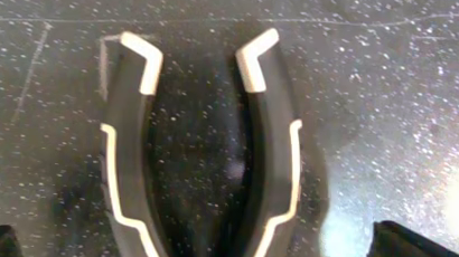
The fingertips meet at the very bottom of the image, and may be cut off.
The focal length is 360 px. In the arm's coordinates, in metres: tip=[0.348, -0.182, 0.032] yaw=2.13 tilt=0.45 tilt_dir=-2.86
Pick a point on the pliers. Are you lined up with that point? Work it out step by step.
Pliers: at (134, 169)
Where the gripper would land: (183, 223)
Offset right in the image ~ -0.014 m
Offset up in the image ~ 0.021 m
Image right, in the arm's axes = (cos(yaw), sin(yaw)) = (cos(2.13), sin(2.13)) = (-0.531, 0.848)
Image up, in the arm's axes = (-sin(yaw), cos(yaw)) = (-0.848, -0.531)
Move = offset right * image right + offset up * image up = -0.014 * (-0.531, 0.848) + 0.021 * (-0.848, -0.531) = (-0.010, -0.023) m
New position = tip + move = (0.348, -0.182) + (-0.010, -0.023) = (0.338, -0.205) m
Distance to move = sqrt((-0.010)**2 + (-0.023)**2) = 0.025 m
Lined up (within 0.02 m)? 0.025 >= 0.02, so no
